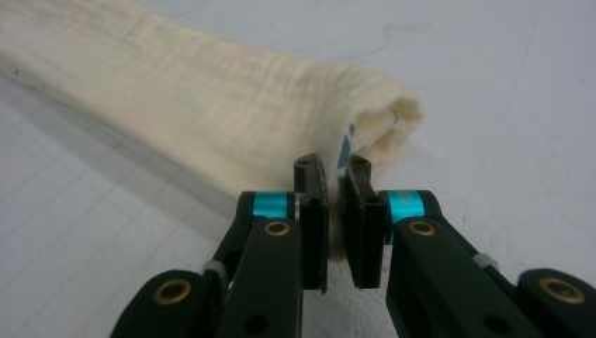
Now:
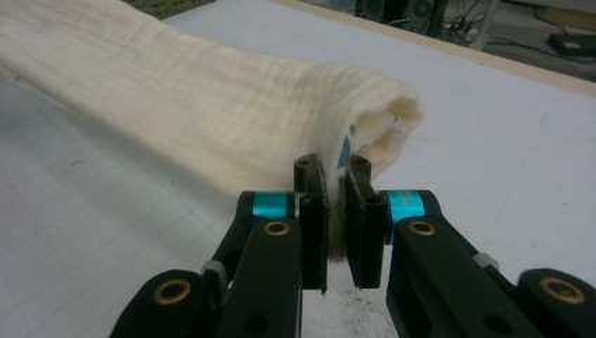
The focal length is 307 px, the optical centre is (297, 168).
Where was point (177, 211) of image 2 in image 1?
[98, 148]
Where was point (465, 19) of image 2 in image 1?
out of view
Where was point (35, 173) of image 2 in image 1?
out of view
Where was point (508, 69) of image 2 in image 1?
out of view
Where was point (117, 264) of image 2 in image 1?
[20, 221]
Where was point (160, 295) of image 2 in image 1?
on the gripper
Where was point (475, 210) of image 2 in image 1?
[475, 104]
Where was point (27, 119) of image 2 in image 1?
out of view
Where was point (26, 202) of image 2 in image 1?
out of view
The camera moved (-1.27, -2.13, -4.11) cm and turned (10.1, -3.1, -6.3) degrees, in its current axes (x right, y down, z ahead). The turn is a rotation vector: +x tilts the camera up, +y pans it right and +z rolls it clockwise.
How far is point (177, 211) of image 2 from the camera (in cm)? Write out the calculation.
In image 1: (98, 148)
Lens distortion: small
Without the rotation = (98, 148) rotated by (-10.1, 3.1, 6.3) degrees = (121, 182)
Parallax in x = 121 - 177 = -56 px
Pixels from centre = 121 - 297 = -176 px
Depth = (focal length × move right - pixels from centre × move ahead) / parallax = (307 × (-1.27) - (-176) × (-4.11)) / (-56) = (-389.89 - 723.36) / (-56) = -1113.25 / (-56) = 19.9 cm
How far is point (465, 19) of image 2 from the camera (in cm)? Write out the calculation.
In image 1: out of view, so can't triangulate
Depth ≈ 187.0 cm
